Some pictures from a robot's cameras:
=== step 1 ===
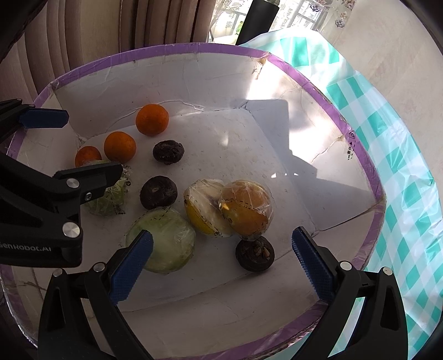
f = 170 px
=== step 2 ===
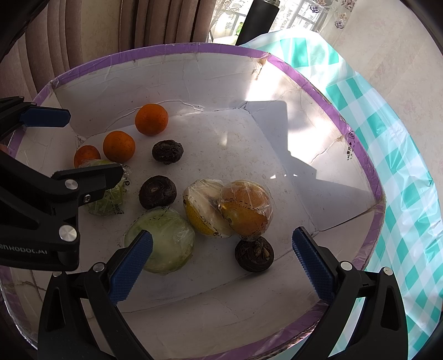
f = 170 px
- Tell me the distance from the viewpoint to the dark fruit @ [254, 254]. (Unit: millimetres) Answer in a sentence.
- From the lens, the dark fruit @ [254, 254] is about 151 millimetres away.
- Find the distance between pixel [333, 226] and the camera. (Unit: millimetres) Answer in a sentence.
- Seen from the camera, pixel [333, 226] lies at a depth of 172 millimetres.
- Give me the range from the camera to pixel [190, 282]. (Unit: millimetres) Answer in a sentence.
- Judging by eye, pixel [190, 282] is 147 millimetres from the camera.
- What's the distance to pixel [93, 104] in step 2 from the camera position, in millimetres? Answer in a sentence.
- In camera coordinates, pixel [93, 104] in step 2 has a depth of 156 millimetres.
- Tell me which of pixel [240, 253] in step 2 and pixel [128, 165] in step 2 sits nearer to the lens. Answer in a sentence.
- From the camera's viewpoint, the closer of pixel [240, 253] in step 2 and pixel [128, 165] in step 2 is pixel [240, 253] in step 2.
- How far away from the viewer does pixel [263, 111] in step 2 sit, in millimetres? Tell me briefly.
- The camera depth at pixel [263, 111] in step 2 is 248 millimetres.
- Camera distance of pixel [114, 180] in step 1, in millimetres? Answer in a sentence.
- Looking through the camera, pixel [114, 180] in step 1 is about 101 millimetres away.
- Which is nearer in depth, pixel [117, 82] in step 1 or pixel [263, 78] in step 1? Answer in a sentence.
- Of the two, pixel [117, 82] in step 1 and pixel [263, 78] in step 1, the one nearest the camera is pixel [117, 82] in step 1.
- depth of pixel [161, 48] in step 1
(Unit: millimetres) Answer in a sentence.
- Pixel [161, 48] in step 1 has a depth from the camera of 146 millimetres.
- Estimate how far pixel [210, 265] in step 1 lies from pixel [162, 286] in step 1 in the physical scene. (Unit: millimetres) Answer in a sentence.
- Pixel [162, 286] in step 1 and pixel [210, 265] in step 1 are 55 millimetres apart.
